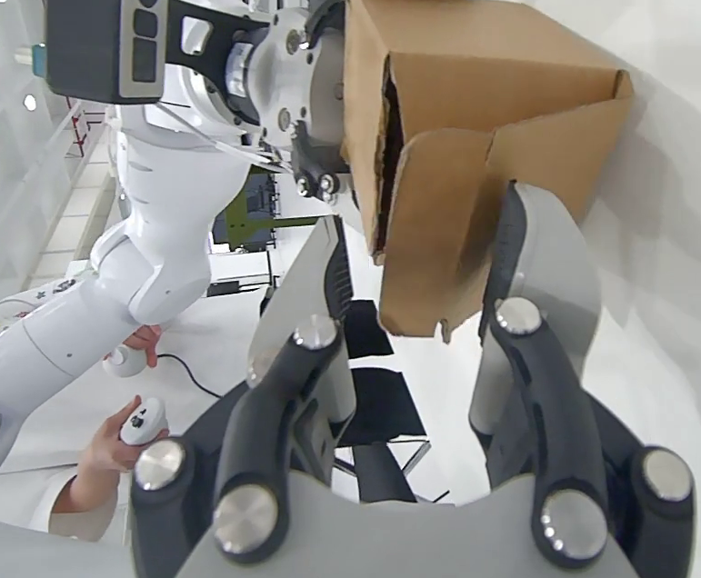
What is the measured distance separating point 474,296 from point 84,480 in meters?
0.821

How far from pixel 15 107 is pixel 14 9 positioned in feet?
3.888

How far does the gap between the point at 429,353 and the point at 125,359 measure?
2.306 feet

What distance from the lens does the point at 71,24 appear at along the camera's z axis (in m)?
0.162

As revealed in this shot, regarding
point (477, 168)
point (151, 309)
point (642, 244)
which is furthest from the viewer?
point (151, 309)

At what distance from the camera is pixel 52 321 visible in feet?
1.732

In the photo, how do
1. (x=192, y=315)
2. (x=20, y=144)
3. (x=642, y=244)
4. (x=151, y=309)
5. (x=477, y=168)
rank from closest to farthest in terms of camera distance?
1. (x=477, y=168)
2. (x=642, y=244)
3. (x=151, y=309)
4. (x=192, y=315)
5. (x=20, y=144)

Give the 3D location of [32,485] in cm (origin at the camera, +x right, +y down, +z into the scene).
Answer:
(-55.2, 34.0, 87.3)

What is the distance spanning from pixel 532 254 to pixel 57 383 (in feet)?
1.963

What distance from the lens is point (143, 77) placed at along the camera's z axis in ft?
0.607

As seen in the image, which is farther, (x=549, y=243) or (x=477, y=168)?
(x=477, y=168)

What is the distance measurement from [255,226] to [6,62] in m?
6.224

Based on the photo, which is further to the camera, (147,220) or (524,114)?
(147,220)

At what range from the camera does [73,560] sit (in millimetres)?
439

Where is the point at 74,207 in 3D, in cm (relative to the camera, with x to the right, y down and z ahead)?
(-366.6, -110.4, 623.5)

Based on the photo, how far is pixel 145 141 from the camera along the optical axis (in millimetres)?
392

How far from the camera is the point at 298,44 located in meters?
0.200

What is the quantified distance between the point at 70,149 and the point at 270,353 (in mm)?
7667

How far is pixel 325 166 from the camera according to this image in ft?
0.676

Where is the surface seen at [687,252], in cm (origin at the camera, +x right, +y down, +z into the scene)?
(10.6, -1.0, 11.8)

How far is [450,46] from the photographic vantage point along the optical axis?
0.375 feet

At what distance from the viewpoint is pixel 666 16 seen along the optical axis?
0.104m

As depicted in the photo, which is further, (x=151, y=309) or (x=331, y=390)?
(x=151, y=309)
